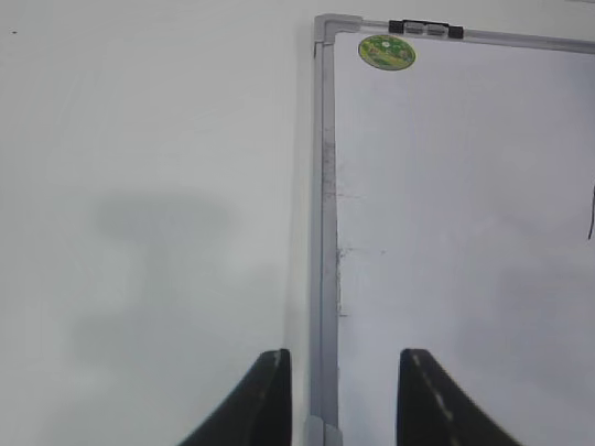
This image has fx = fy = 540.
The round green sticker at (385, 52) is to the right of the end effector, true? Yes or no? yes
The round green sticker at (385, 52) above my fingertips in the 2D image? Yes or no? yes
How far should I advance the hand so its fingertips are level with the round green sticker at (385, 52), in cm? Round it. 40cm
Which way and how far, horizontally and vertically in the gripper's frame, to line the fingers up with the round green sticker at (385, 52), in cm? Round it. right by 4cm, up by 6cm
